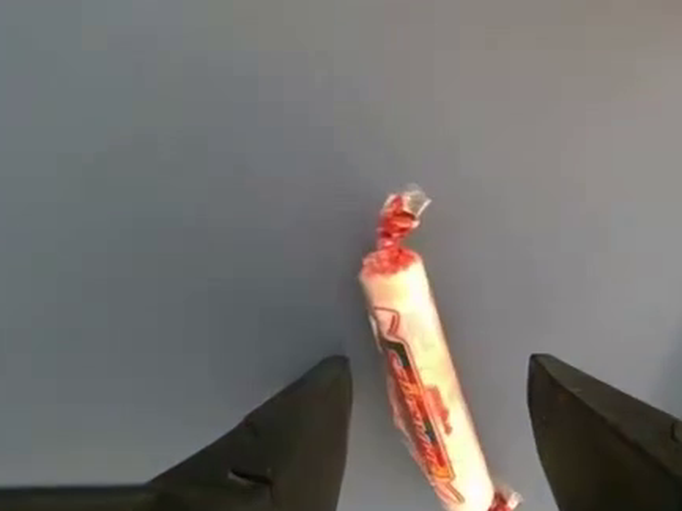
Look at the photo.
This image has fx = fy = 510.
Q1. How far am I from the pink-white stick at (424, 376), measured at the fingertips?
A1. 0.013 m

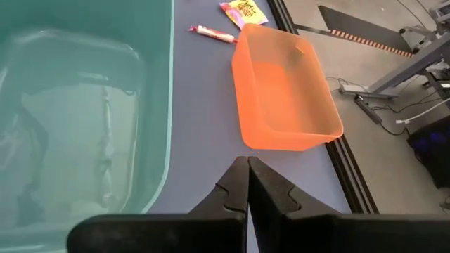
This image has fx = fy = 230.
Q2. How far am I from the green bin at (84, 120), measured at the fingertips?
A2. 0.220 m

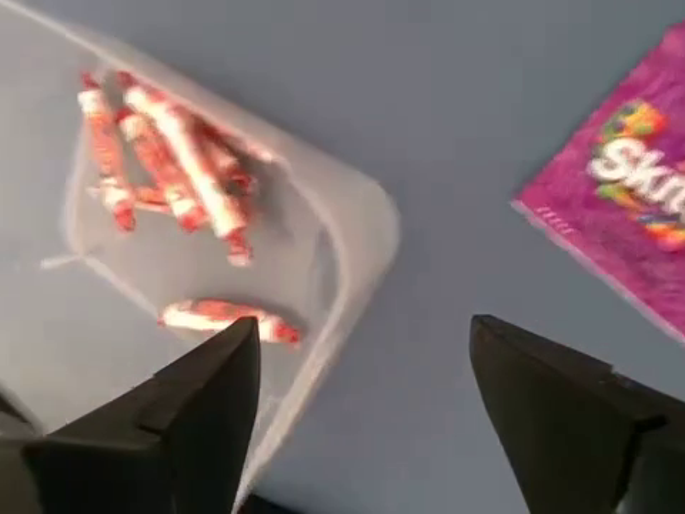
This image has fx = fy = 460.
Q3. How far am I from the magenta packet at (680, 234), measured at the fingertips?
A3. 0.114 m

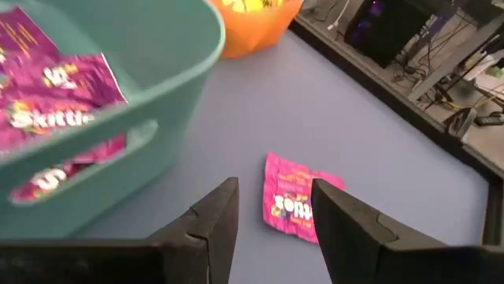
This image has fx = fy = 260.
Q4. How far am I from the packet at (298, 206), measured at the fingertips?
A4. 0.119 m

